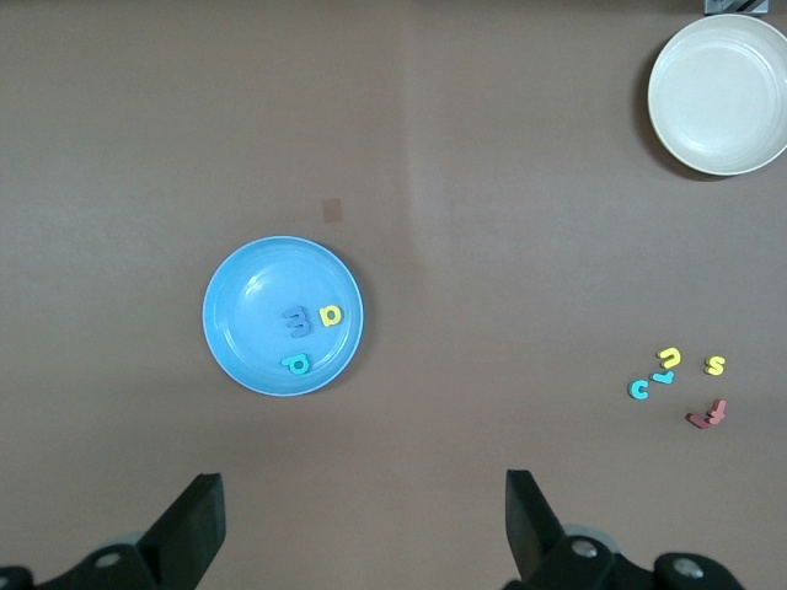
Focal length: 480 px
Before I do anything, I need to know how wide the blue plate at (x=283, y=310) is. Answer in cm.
Close to 19.7 cm.

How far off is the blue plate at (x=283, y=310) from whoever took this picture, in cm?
Around 60.7 cm.

